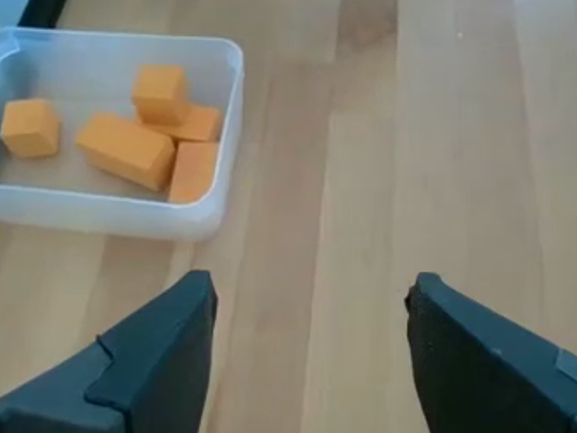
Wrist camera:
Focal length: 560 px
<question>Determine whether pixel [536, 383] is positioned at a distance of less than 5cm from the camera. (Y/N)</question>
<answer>N</answer>
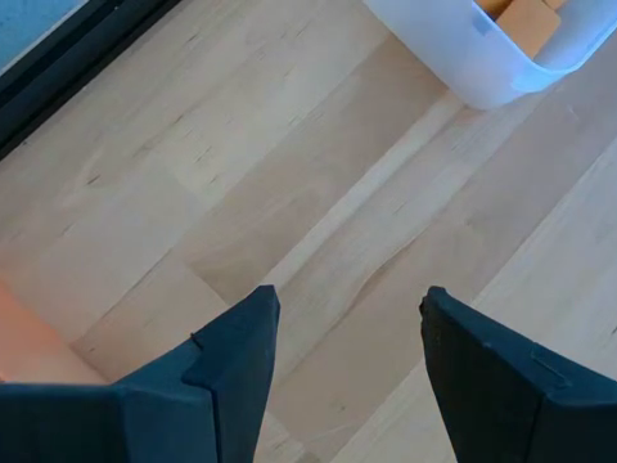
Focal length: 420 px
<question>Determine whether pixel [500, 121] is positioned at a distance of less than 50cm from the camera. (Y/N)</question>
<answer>Y</answer>
